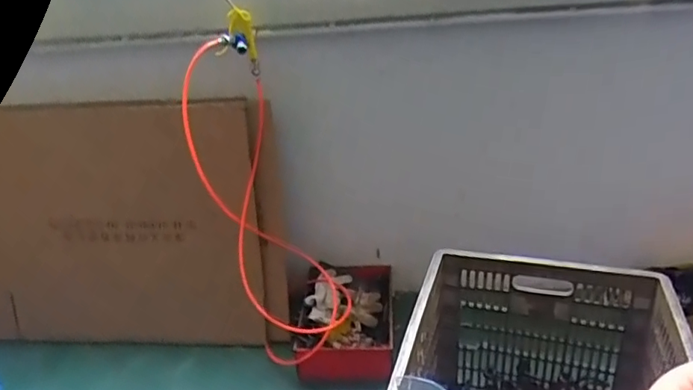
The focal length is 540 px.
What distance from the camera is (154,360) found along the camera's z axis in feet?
4.970

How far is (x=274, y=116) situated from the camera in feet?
4.498

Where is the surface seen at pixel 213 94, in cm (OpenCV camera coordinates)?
(-33.4, -25.3, 136.9)

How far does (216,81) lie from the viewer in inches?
52.37

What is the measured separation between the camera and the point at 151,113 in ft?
5.099

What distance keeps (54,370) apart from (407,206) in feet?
3.619

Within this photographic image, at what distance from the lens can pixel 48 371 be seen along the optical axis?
5.068 ft

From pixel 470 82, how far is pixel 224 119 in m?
0.819

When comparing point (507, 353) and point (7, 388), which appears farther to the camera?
point (7, 388)

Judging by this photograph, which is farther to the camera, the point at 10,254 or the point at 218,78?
the point at 10,254

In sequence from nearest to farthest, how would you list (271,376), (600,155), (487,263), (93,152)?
(600,155), (487,263), (271,376), (93,152)

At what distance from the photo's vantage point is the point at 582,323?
125.3 centimetres

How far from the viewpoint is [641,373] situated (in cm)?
126.5

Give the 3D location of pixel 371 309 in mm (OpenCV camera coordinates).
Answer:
(73, 333, 1578)

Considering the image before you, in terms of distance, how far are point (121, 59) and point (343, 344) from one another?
1.022 m

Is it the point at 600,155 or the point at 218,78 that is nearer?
the point at 600,155

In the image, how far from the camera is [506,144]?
0.962 meters

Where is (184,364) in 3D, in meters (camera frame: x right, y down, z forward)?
(-0.451, 0.472, 1.514)

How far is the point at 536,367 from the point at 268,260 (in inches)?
29.74

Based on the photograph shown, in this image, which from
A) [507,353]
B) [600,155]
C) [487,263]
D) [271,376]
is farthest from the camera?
[271,376]

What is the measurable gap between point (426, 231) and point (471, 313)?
0.959ft

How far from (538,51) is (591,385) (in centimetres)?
106.6

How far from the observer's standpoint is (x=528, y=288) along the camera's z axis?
4.089 ft
